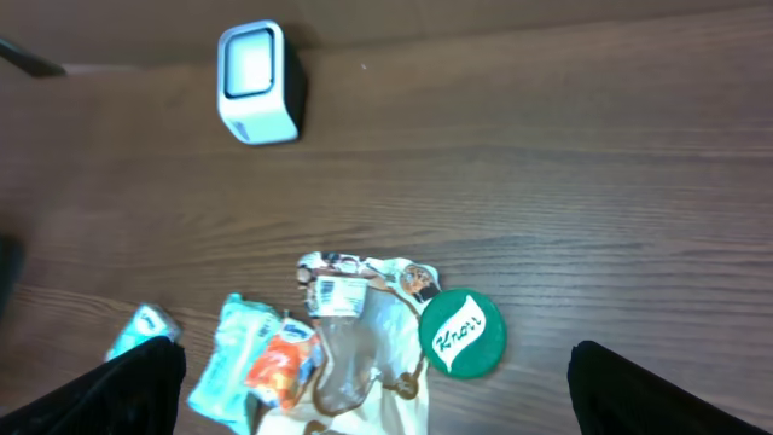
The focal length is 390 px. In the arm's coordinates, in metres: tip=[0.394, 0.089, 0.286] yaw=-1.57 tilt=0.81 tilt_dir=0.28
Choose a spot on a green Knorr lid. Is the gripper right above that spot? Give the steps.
Green Knorr lid: at (460, 332)
Where the gripper would land: (463, 356)
Gap right in the picture ≈ -0.001 m
Gap up in the picture ≈ 0.016 m
Picture right, in the arm's axes = (cos(yaw), sin(yaw)) = (cos(-1.57), sin(-1.57)) = (0.001, -1.000)
Picture up, in the arm's axes = (-sin(yaw), cos(yaw)) = (1.000, 0.001)
Move = gap right · picture right + gap up · picture up = -0.001 · (0.001, -1.000) + 0.016 · (1.000, 0.001) = (0.016, 0.001) m
New position = tip + move = (0.394, 0.089) + (0.016, 0.001) = (0.410, 0.090) m
Distance to move = √(0.016² + 0.001²) = 0.016 m
Lined up (within 0.02 m)? 0.016 < 0.02, so yes
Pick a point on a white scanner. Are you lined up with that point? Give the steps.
White scanner: at (257, 81)
Where the gripper would land: (463, 356)
Gap right in the picture ≈ -0.221 m
Gap up in the picture ≈ 0.302 m
Picture right, in the arm's axes = (cos(yaw), sin(yaw)) = (cos(-1.57), sin(-1.57)) = (0.001, -1.000)
Picture up, in the arm's axes = (-sin(yaw), cos(yaw)) = (1.000, 0.001)
Move = gap right · picture right + gap up · picture up = -0.221 · (0.001, -1.000) + 0.302 · (1.000, 0.001) = (0.302, 0.221) m
New position = tip + move = (0.394, 0.089) + (0.302, 0.221) = (0.696, 0.310) m
Distance to move = √(0.302² + 0.221²) = 0.374 m
Lined up (within 0.02 m)? 0.374 ≥ 0.02, so no
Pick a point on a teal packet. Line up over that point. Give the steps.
Teal packet: at (240, 352)
Where the gripper would land: (463, 356)
Gap right in the picture ≈ -0.232 m
Gap up in the picture ≈ 0.001 m
Picture right, in the arm's axes = (cos(yaw), sin(yaw)) = (cos(-1.57), sin(-1.57)) = (0.001, -1.000)
Picture up, in the arm's axes = (-sin(yaw), cos(yaw)) = (1.000, 0.001)
Move = gap right · picture right + gap up · picture up = -0.232 · (0.001, -1.000) + 0.001 · (1.000, 0.001) = (0.001, 0.232) m
New position = tip + move = (0.394, 0.089) + (0.001, 0.232) = (0.395, 0.321) m
Distance to move = √(0.001² + 0.232²) = 0.232 m
Lined up already (within 0.02 m)? 0.232 ≥ 0.02, so no
